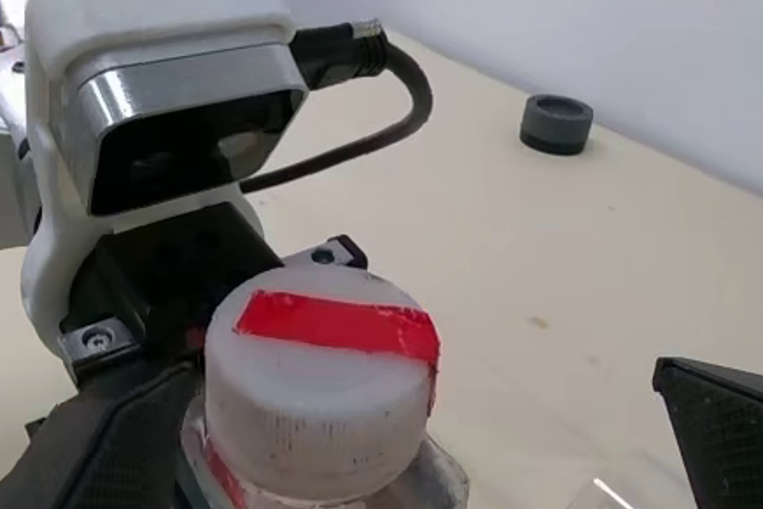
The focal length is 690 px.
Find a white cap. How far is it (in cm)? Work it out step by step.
Location: (317, 424)
Edges: (207, 383), (433, 383)
Apparent size = 433 - 207 = 226 px
Real size ≈ 3.6 cm
Depth = focal length · real size / apparent size = 690 · 3.6 / 226 = 11.0 cm
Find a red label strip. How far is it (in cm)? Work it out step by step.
Location: (371, 327)
Edges: (246, 305), (437, 341)
Apparent size = √((437 - 246)² + (341 - 305)²) = 194 px
Real size ≈ 3.3 cm
Depth = focal length · real size / apparent size = 690 · 3.3 / 194 = 11.7 cm
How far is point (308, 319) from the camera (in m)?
0.114
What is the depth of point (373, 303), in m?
0.116
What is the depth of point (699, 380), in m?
0.093
